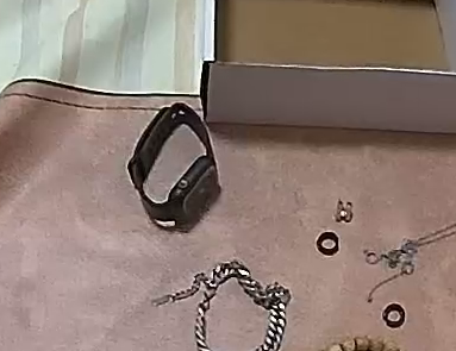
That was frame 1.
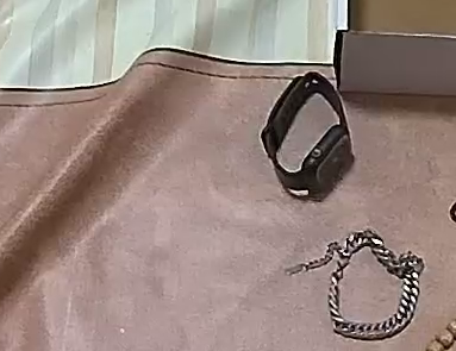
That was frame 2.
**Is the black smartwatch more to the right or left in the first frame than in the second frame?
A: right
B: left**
B

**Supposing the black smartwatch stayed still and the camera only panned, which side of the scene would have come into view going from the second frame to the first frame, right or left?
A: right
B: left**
A

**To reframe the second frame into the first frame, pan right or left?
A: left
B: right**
B

